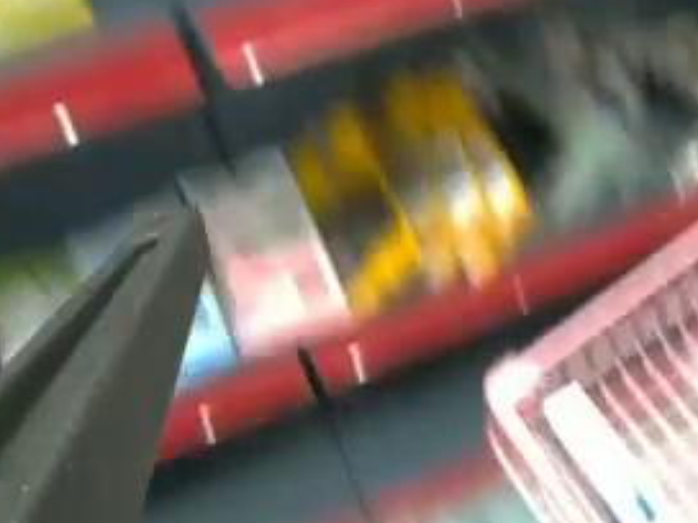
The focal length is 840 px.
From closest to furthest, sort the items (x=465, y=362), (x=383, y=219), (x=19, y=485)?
(x=19, y=485)
(x=383, y=219)
(x=465, y=362)

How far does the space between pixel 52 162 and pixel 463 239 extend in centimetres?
45.2

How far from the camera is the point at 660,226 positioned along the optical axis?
932 mm

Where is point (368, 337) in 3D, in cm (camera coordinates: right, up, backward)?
(2.3, -8.3, -89.5)

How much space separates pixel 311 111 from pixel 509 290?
320 mm

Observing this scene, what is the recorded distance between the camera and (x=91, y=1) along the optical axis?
1.827ft

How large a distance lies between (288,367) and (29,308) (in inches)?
11.13

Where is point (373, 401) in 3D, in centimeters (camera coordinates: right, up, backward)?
(4.1, -21.8, -128.0)

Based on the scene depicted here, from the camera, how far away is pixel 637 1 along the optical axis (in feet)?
3.37

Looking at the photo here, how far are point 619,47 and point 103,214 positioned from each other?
0.65 m

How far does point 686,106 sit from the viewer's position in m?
0.92

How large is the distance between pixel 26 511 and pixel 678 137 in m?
0.93

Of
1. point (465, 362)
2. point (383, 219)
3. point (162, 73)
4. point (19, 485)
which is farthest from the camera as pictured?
point (465, 362)

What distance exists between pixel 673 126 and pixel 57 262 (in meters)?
0.71

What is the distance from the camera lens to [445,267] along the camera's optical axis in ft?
2.94

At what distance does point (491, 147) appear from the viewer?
919 millimetres

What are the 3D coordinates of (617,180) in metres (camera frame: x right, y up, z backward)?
(0.303, 0.089, -0.906)

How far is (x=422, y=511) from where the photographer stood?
1.24m

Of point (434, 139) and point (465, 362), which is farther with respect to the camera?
point (465, 362)

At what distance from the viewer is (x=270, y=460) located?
4.117ft

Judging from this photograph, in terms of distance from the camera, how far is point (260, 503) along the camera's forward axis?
4.027ft

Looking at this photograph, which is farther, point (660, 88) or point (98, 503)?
point (660, 88)

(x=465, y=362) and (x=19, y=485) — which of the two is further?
(x=465, y=362)
